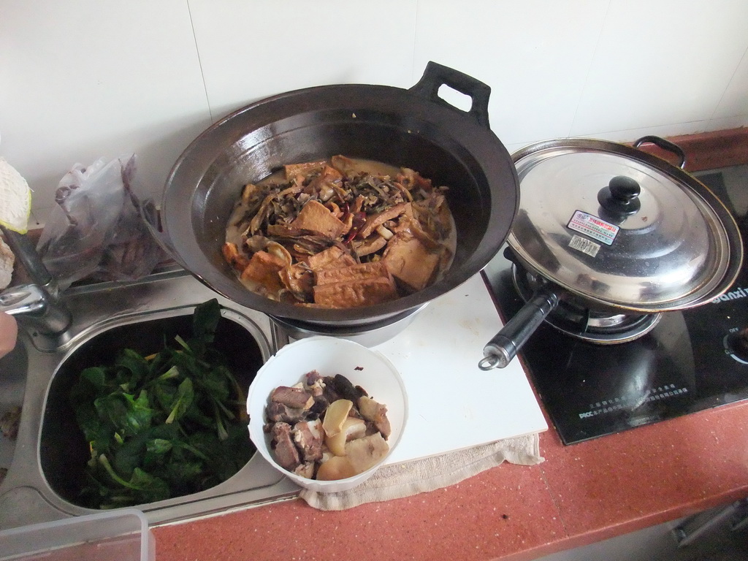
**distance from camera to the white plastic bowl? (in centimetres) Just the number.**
71.1

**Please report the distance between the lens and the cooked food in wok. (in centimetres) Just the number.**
77.4

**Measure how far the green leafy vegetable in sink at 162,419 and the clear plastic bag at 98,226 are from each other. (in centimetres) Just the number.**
25.6

